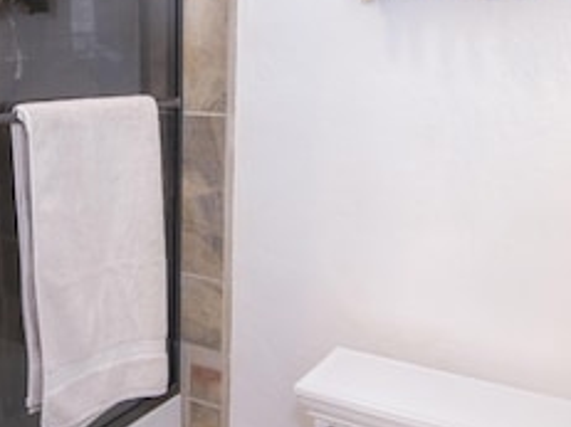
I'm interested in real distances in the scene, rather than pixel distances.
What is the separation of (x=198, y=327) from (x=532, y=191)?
81cm

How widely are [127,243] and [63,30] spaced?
0.45m

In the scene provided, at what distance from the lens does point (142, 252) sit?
57.3 inches

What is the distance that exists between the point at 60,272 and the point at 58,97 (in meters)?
0.35

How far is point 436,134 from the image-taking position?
1.47 metres

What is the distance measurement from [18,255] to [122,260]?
22 centimetres

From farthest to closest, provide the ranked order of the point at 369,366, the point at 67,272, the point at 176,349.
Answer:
the point at 176,349 → the point at 369,366 → the point at 67,272

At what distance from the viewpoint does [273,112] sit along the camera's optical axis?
1.60m

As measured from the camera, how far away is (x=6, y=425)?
1347 mm

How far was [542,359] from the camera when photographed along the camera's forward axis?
4.85ft

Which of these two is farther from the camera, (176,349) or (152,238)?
(176,349)

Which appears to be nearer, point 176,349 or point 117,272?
point 117,272

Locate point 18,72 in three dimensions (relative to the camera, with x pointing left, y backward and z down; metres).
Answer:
(0.51, -1.29, -0.27)

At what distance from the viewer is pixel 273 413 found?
68.7 inches

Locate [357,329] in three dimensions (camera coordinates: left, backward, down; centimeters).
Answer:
(-14, -162, 25)

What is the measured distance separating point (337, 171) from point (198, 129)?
34 centimetres

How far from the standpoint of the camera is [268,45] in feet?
5.16

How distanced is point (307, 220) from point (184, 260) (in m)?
0.34

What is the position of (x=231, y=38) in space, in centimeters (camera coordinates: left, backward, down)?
(13, -160, -39)

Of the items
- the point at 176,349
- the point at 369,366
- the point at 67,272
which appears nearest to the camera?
the point at 67,272

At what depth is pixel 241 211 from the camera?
66.2 inches

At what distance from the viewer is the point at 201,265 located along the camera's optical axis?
5.70 ft
